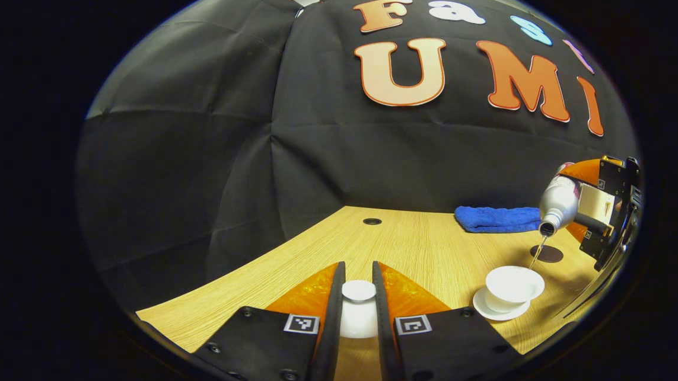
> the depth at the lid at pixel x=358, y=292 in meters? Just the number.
0.099
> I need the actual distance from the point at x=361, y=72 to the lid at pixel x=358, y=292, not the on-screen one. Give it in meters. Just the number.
0.702
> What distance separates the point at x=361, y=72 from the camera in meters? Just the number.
0.543
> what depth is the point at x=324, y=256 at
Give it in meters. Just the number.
0.344
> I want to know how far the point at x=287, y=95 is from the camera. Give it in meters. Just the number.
0.604
